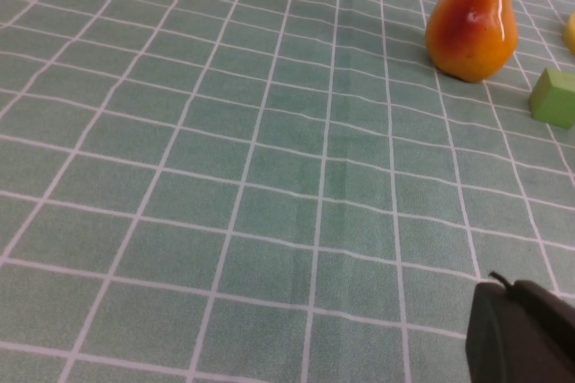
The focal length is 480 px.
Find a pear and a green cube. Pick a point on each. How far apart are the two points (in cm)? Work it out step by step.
Pear: pixel (471, 38), depth: about 39.8 cm
Green cube: pixel (559, 97), depth: about 39.9 cm
Difference in the image plane: about 8.8 cm
Depth difference = 39.9 - 39.8 = 0.1 cm
Total distance = sqrt(difference in the image plane^2 + depth difference^2) = sqrt(8.8^2 + 0.1^2) = 8.8 cm
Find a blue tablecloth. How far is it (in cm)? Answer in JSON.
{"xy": [272, 212], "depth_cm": 27.6}
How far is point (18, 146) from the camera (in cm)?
27.0
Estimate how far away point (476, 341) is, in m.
0.111
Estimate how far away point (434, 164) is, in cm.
34.2
